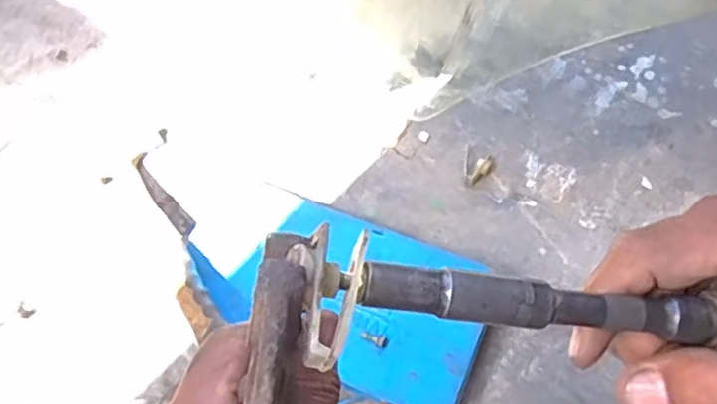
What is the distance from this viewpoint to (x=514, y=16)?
1.569ft

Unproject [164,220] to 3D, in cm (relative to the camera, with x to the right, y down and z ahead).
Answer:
(-20.9, 2.0, 74.9)

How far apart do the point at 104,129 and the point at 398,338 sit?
429mm

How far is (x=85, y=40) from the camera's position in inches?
34.18

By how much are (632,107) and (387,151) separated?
282mm

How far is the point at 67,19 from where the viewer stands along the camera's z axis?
0.886 m

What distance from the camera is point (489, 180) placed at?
720mm

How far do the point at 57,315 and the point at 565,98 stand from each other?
1.943 feet

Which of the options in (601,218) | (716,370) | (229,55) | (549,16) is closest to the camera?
(716,370)

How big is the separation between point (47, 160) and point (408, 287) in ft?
2.251

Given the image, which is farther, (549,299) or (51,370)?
(51,370)

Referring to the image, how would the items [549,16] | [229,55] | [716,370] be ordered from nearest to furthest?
[716,370], [549,16], [229,55]

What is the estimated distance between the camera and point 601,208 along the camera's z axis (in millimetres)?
694

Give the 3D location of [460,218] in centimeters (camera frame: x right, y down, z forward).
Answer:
(10.9, 1.8, 70.8)

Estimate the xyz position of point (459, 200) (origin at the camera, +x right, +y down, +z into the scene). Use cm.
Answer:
(10.9, -0.2, 71.6)

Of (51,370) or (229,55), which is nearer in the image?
(51,370)

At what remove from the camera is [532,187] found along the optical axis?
2.350ft

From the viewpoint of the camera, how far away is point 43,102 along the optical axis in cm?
82.9

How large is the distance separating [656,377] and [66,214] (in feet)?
2.198

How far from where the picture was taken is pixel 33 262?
2.402ft

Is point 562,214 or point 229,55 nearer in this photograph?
point 562,214

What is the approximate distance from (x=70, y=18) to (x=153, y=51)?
131 millimetres

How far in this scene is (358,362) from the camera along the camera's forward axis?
616 mm
